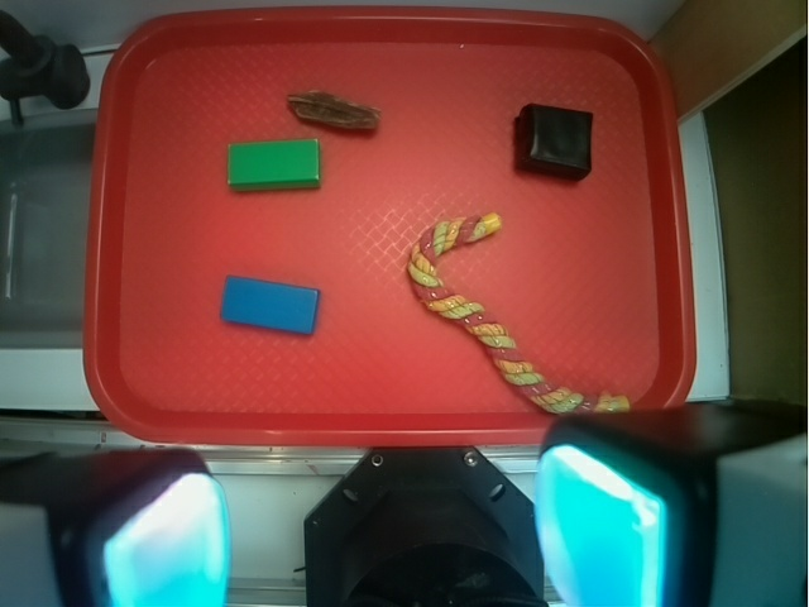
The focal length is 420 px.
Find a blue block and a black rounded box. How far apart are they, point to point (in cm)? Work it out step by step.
Blue block: pixel (272, 305), depth ≈ 25.7 cm
Black rounded box: pixel (555, 138), depth ≈ 25.3 cm
Gap across the image ≈ 20.4 cm
Depth gap = 25.7 - 25.3 = 0.4 cm
Total distance = √(gap across the image² + depth gap²) = √(20.4² + 0.4²) = 20.4 cm
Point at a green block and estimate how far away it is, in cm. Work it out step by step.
Pixel: (274, 165)
Edge pixels: (228, 167), (320, 163)
Size in the image = √((320 - 228)² + (167 - 163)²) = 92 px
Actual size ≈ 5.9 cm
Distance = focal length · actual size / size in the image = 420 · 5.9 / 92 = 26.9 cm
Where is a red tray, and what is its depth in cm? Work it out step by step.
Pixel: (378, 391)
Edge pixels: (90, 227), (687, 227)
Size in the image = 687 - 90 = 597 px
Actual size ≈ 38.2 cm
Distance = focal length · actual size / size in the image = 420 · 38.2 / 597 = 26.9 cm
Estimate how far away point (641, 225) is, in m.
0.27
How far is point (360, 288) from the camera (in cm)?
26.4
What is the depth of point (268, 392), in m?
0.26
